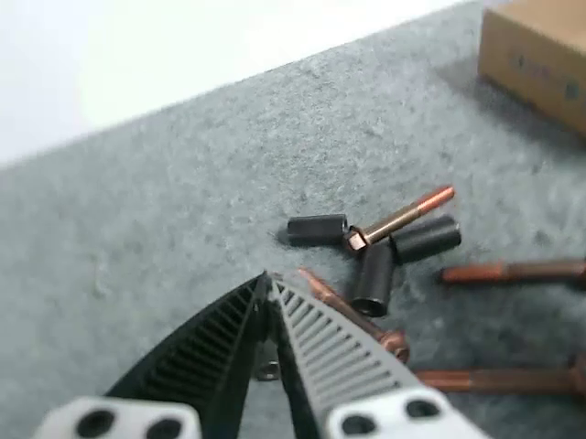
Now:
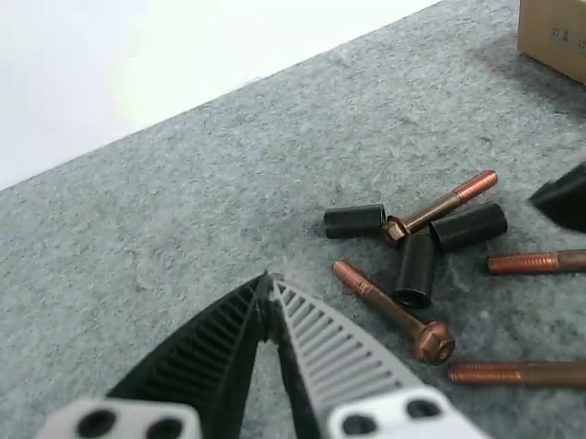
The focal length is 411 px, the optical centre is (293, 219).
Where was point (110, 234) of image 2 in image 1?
[68, 237]
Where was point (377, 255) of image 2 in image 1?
[338, 264]
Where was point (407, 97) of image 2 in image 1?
[373, 111]
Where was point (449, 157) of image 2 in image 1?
[410, 171]
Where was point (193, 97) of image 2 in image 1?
[161, 99]
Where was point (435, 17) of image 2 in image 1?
[402, 35]
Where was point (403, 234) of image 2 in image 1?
[363, 244]
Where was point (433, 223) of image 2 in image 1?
[392, 234]
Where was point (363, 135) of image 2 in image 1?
[330, 146]
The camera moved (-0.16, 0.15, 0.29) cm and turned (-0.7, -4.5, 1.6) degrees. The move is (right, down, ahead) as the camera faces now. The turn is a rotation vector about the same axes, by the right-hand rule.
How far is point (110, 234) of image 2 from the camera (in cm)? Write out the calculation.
In image 1: (68, 237)
Lens distortion: small
With the camera's turn undone = (68, 237) rotated by (0.7, 4.5, -1.6) degrees = (109, 237)
Parallax in y = 237 - 234 = 3 px, too small to triangulate
Estimated depth: about 32.2 cm
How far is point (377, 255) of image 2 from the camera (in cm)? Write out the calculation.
In image 1: (338, 264)
Lens distortion: small
With the camera's turn undone = (338, 264) rotated by (0.7, 4.5, -1.6) degrees = (372, 258)
Parallax in x = 372 - 377 = -5 px, too small to triangulate
Estimated depth: about 22.9 cm
